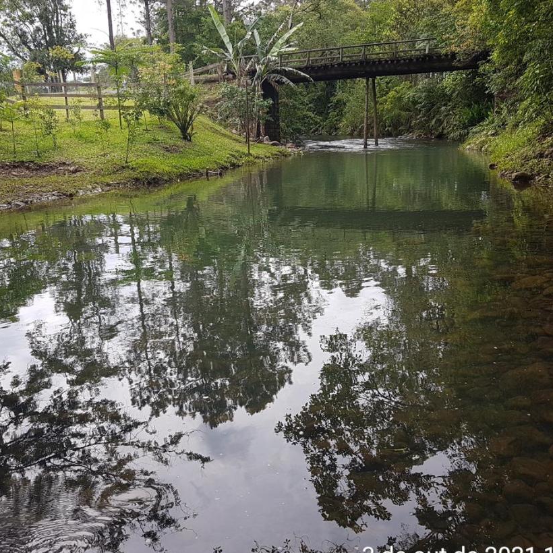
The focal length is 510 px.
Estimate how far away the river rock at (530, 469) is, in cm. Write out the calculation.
Edge pixels: (510, 463), (546, 475)
Real span: about 19.5 cm
Apparent span = sqrt((546 - 510)^2 + (475 - 463)^2) = 38 px
Depth = focal length * real span / apparent span = 510 * 19.5 / 38 = 261.7 cm
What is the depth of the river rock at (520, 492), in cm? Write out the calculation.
Edge pixels: (502, 491), (533, 491)
Real span: about 15.4 cm
Apparent span = 533 - 502 = 31 px
Depth = focal length * real span / apparent span = 510 * 15.4 / 31 = 253.4 cm
